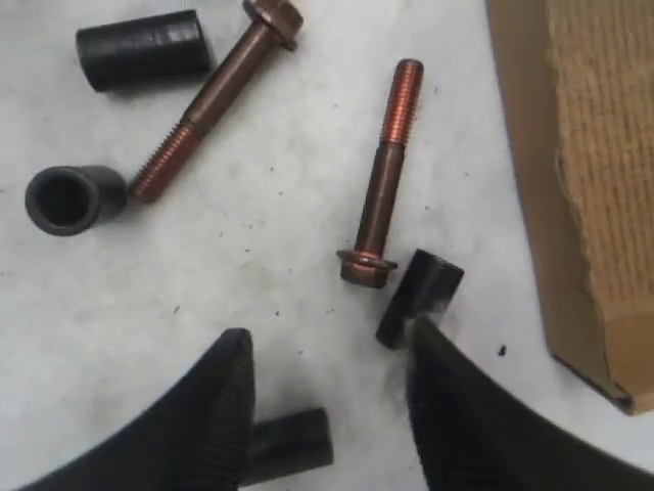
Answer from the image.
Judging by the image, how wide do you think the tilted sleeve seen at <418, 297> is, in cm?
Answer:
1.8 cm
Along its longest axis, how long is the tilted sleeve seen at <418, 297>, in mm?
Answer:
35 mm
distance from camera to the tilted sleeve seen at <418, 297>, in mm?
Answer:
175 mm
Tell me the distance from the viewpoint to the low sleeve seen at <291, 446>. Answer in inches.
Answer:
6.9 in
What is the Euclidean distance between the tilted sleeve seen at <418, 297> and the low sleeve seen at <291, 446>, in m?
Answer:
0.068 m
